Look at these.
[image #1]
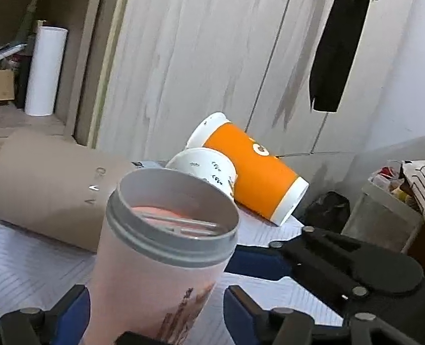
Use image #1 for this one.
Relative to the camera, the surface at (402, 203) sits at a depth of 969 millimeters.
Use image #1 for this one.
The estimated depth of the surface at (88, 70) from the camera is 631 millimeters.
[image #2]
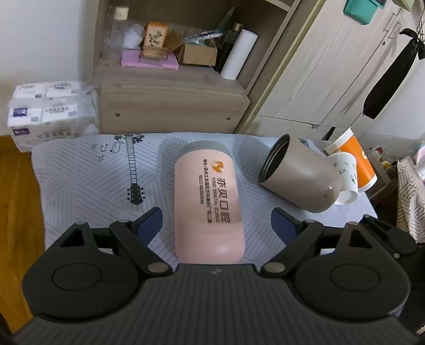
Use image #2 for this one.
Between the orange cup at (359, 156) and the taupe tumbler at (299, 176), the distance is 237 millimeters.
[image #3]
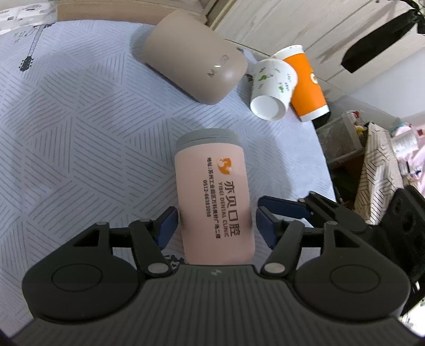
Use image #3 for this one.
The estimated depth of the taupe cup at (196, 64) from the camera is 175 millimeters.
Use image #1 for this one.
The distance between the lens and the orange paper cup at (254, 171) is 408 millimeters.
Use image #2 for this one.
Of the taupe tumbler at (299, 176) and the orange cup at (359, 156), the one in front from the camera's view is the taupe tumbler.
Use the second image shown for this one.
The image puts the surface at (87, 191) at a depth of 171 millimeters.
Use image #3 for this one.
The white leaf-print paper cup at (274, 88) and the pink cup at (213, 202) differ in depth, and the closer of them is the pink cup.
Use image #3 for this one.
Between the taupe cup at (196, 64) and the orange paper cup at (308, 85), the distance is 224 millimeters.
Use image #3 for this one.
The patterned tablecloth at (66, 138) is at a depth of 143 millimeters.
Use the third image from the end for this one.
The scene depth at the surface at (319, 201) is 1357 millimeters.
